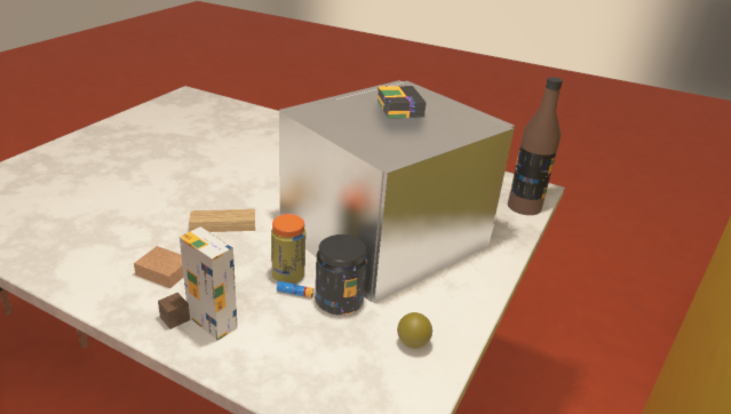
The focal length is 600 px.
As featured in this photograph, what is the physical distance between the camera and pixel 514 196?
1352mm

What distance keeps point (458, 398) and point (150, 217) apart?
73.1cm

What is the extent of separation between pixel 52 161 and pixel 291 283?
0.76 meters

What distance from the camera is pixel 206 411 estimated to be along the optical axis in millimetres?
1899

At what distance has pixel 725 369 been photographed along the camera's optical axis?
978mm

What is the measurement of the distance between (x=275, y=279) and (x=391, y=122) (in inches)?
14.02

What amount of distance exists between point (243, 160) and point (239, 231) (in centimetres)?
32.2

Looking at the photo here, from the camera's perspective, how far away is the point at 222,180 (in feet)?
4.58

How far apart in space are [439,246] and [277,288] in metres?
0.31

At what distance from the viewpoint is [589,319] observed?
2436 mm

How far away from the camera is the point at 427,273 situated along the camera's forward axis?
3.707 ft

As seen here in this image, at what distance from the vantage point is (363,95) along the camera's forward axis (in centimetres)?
120.4

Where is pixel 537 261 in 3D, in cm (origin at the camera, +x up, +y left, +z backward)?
(-24.5, -77.2, -275.4)

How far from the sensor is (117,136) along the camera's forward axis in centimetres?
155.9

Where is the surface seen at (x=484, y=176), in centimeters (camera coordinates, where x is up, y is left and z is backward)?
(5.6, -21.7, -111.2)

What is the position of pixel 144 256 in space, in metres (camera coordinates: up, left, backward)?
(-0.092, 0.406, -1.075)

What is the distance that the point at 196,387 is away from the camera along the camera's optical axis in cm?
88.3

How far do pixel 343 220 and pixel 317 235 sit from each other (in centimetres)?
10.4
